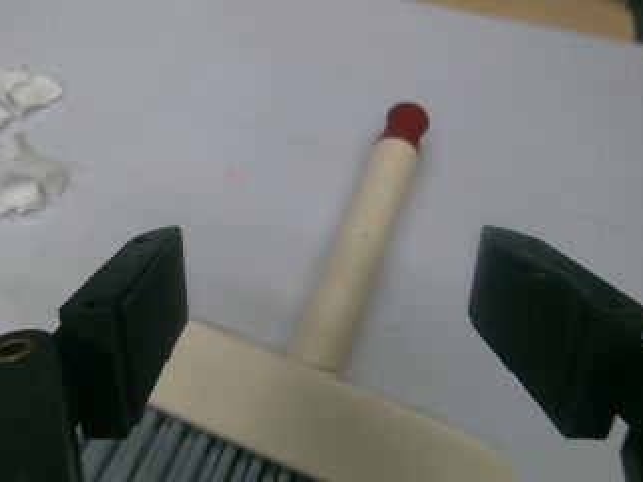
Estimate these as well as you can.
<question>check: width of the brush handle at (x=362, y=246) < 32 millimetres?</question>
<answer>Yep.</answer>
